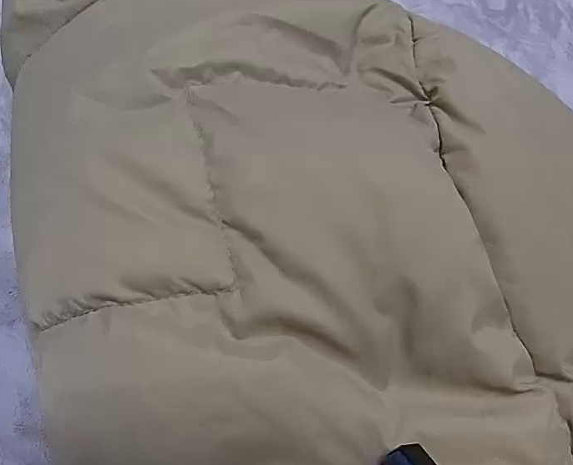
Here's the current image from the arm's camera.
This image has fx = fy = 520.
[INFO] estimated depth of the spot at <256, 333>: 113 millimeters
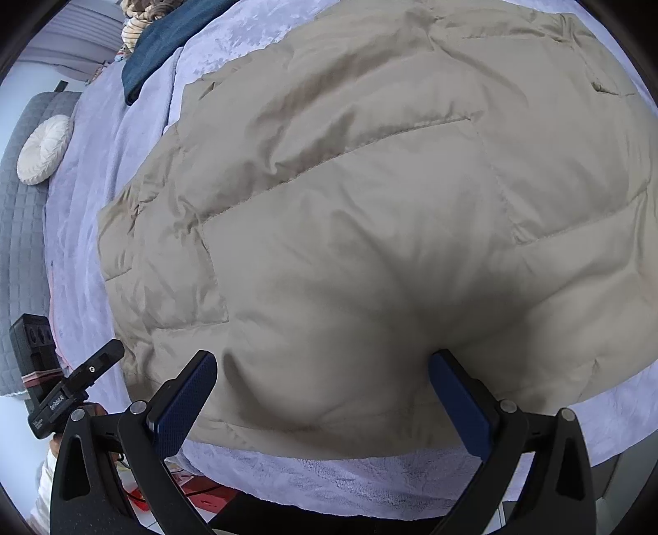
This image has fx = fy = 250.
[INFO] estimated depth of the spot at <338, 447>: 119 millimeters
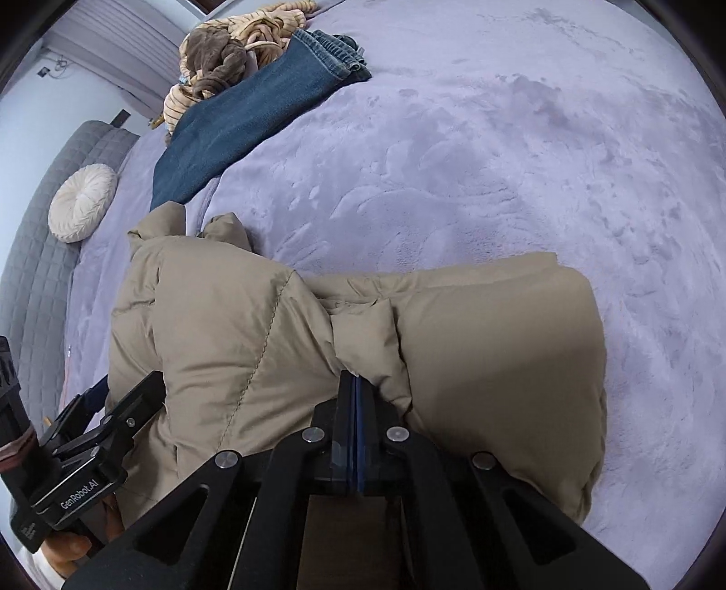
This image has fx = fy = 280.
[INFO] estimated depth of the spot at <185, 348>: 111 millimeters
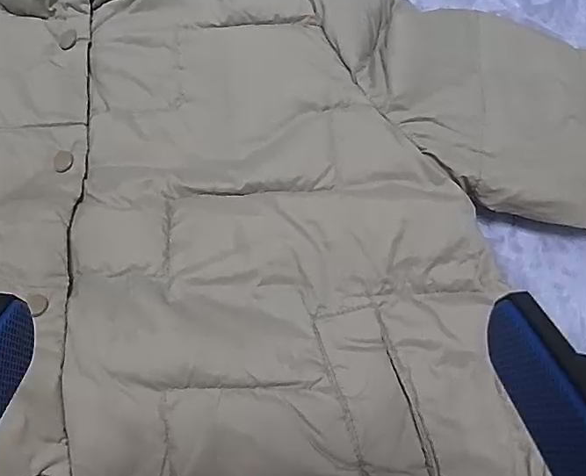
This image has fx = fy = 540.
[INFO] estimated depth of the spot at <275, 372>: 278 millimeters
